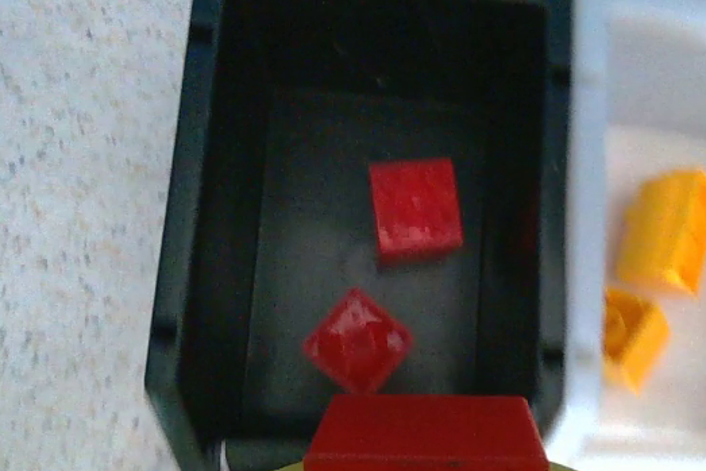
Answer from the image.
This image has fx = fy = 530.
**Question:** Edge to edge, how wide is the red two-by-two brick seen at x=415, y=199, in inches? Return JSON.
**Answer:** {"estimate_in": 1.2}

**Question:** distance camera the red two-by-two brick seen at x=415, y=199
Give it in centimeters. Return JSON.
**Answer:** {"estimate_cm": 19.6}

